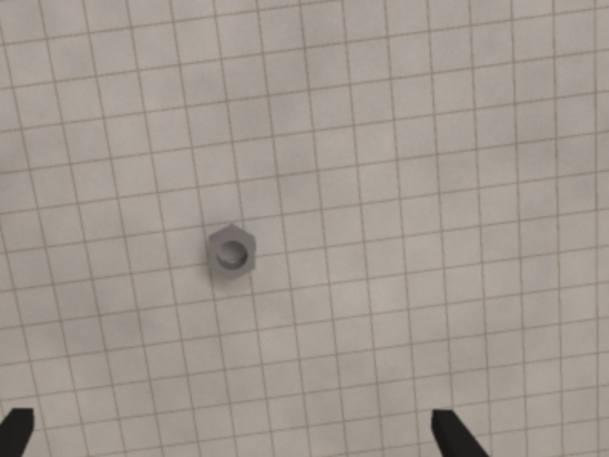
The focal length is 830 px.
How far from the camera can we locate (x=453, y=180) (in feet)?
0.966

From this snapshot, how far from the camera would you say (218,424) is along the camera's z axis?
309 millimetres

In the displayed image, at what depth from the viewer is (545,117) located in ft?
0.959

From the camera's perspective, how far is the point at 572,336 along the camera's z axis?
1.036ft

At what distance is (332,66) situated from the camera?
0.279 meters

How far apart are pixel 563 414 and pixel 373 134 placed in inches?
5.24

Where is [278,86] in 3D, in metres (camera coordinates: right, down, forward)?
(-0.009, -0.047, 0.279)

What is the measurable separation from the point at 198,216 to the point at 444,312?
0.096 metres

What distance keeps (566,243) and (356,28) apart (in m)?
0.108

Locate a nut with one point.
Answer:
(232, 267)

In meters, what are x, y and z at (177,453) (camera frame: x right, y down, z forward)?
(-0.048, 0.085, 0.310)

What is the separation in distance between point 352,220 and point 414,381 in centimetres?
6.8

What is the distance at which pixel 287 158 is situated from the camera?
0.936ft

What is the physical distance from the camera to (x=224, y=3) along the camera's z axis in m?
0.270

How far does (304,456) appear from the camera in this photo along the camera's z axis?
0.316m
